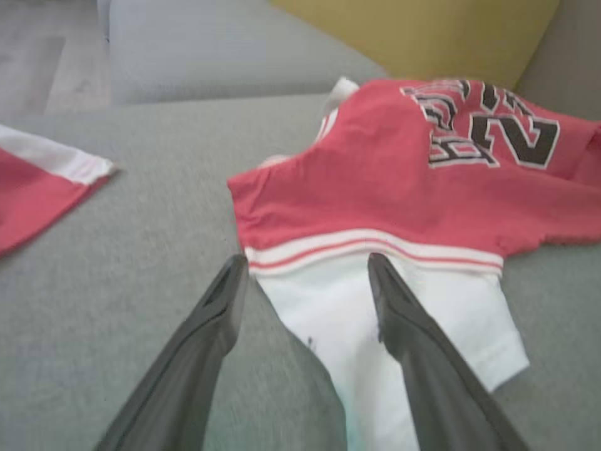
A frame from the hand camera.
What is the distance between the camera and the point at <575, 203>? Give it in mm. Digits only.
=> 242
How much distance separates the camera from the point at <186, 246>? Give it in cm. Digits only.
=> 17.3
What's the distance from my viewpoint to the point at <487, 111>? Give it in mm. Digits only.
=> 258
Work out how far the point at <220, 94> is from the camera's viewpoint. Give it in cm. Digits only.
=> 51.1
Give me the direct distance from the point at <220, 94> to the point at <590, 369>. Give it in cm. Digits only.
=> 54.6
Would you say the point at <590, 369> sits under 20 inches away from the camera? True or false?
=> true
